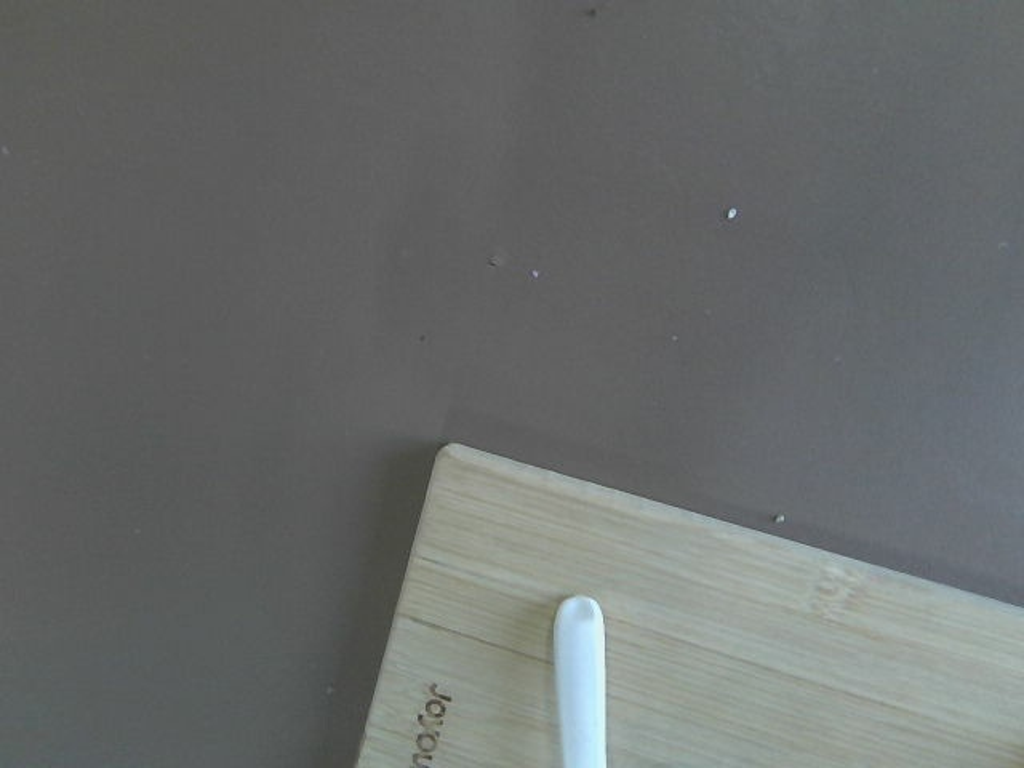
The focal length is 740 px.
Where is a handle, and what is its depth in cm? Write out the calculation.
Position in the image: (578, 623)
Edges: (556, 682), (604, 681)
Size in the image = sqrt((604 - 556)^2 + (682 - 681)^2) = 48 px
True size ≈ 1.6 cm
Depth = focal length * true size / size in the image = 740 * 1.6 / 48 = 24.7 cm
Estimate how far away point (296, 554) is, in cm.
29.4
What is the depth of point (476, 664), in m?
0.268
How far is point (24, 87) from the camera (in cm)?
29.6
